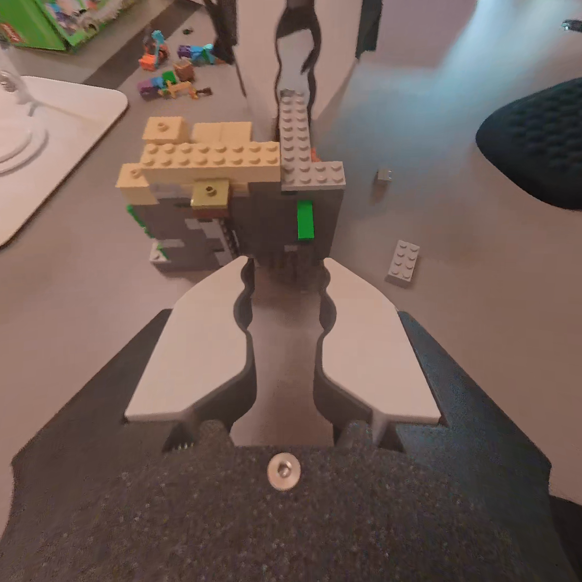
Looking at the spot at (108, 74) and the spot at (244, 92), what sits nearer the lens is the spot at (244, 92).
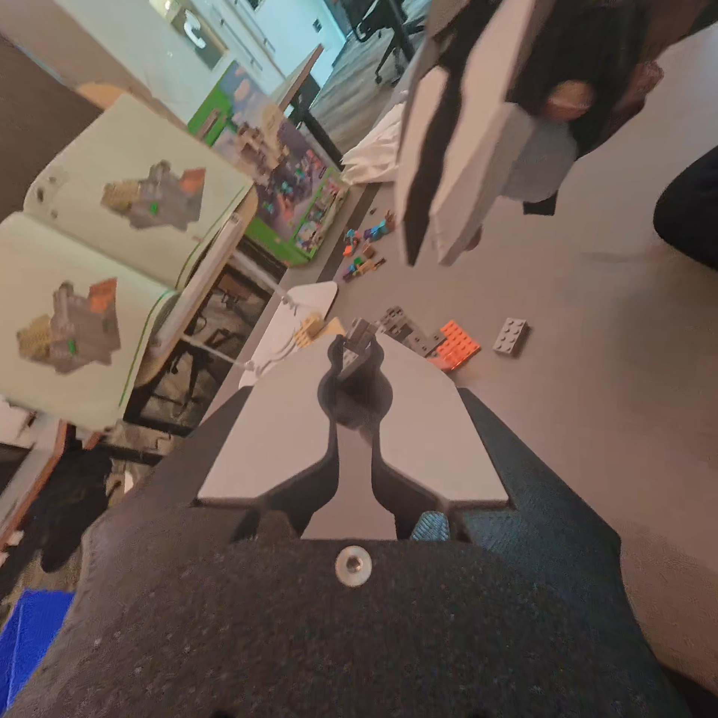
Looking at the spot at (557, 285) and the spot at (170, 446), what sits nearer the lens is the spot at (557, 285).
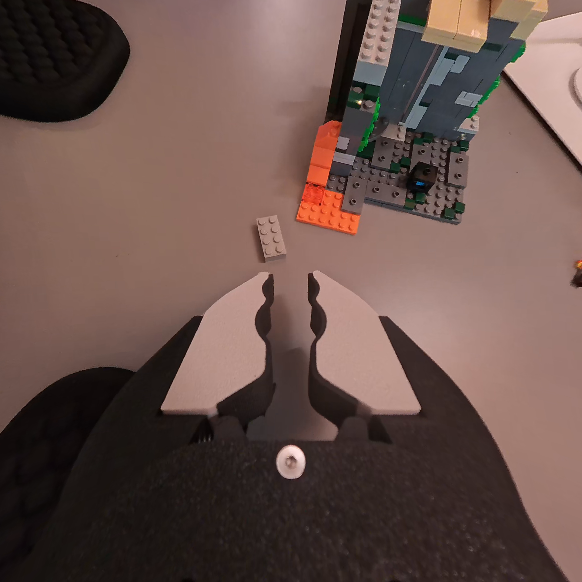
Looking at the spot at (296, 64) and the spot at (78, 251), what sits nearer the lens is the spot at (78, 251).
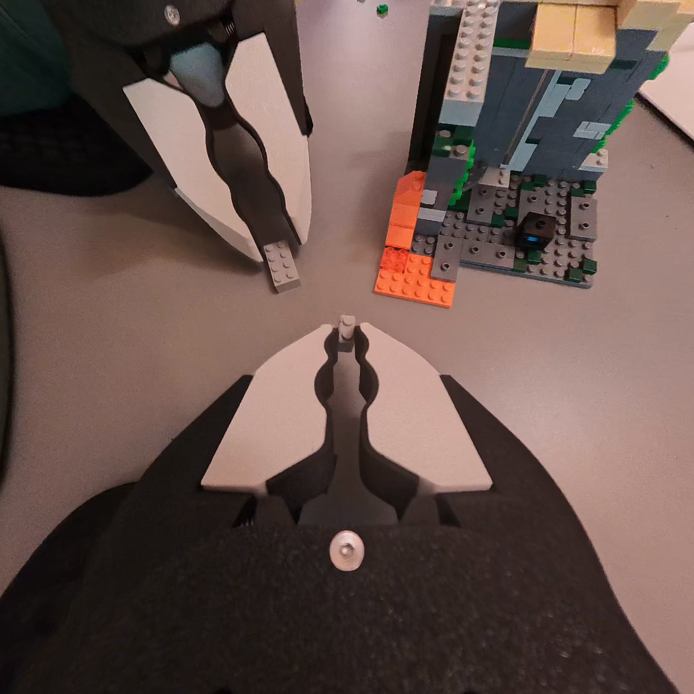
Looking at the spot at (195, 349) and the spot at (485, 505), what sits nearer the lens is the spot at (485, 505).
